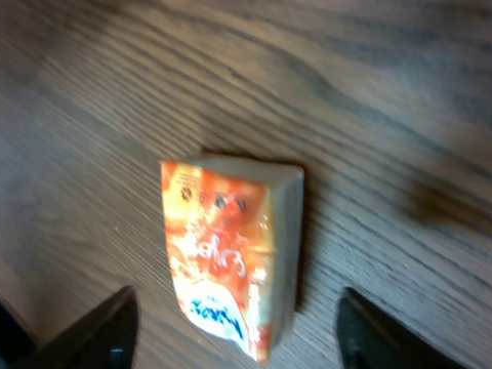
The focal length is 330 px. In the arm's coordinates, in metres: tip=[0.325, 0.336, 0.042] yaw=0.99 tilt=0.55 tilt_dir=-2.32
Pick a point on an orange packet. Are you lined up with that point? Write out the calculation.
Orange packet: at (233, 196)
Where the gripper would land: (274, 262)
Gap right in the picture ≈ -0.016 m
Gap up in the picture ≈ 0.022 m
Picture right, in the arm's axes = (cos(yaw), sin(yaw)) = (cos(0.99), sin(0.99)) = (0.549, 0.836)
Picture up, in the arm's axes = (-sin(yaw), cos(yaw)) = (-0.836, 0.549)
Move = gap right × picture right + gap up × picture up = -0.016 × (0.549, 0.836) + 0.022 × (-0.836, 0.549) = (-0.027, -0.001) m
Target = tip + move = (0.325, 0.336) + (-0.027, -0.001) = (0.298, 0.335) m
Distance to move = √((-0.027)² + (-0.001)²) = 0.027 m
Lined up (within 0.02 m)? 0.027 ≥ 0.02, so no
